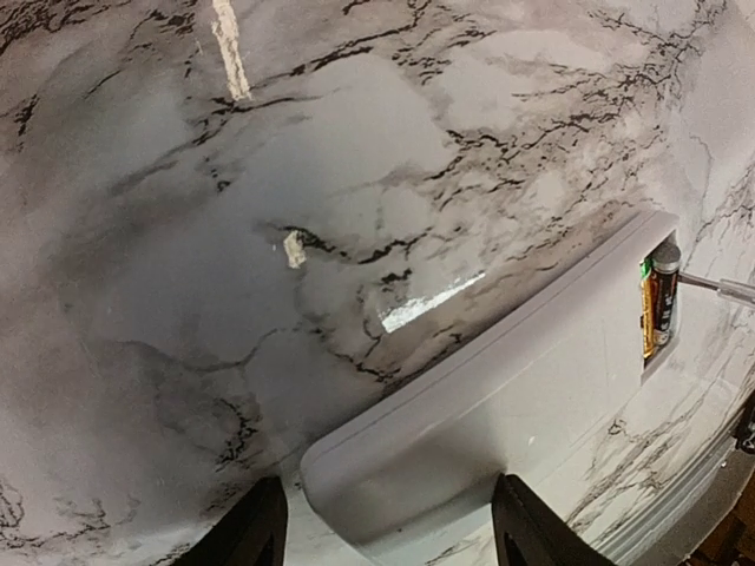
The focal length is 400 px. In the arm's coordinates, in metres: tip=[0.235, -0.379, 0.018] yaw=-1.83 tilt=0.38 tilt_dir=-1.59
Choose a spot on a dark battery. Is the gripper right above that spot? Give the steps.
Dark battery: at (667, 256)
Going straight down, the gripper lands at: (389, 498)
Offset right in the image ≈ 0.088 m
Offset up in the image ≈ 0.057 m
Image right, in the arm's axes = (cos(yaw), sin(yaw)) = (cos(-1.83), sin(-1.83)) = (-0.256, -0.967)
Image up, in the arm's axes = (-sin(yaw), cos(yaw)) = (0.967, -0.256)
Move = offset right × image right + offset up × image up = 0.088 × (-0.256, -0.967) + 0.057 × (0.967, -0.256) = (0.033, -0.100) m
Goal = tip + move = (0.235, -0.379) + (0.033, -0.100) = (0.268, -0.479) m
Length of the move = √(0.033² + (-0.100)²) = 0.105 m
Lined up (within 0.02 m)? 0.105 ≥ 0.02, so no
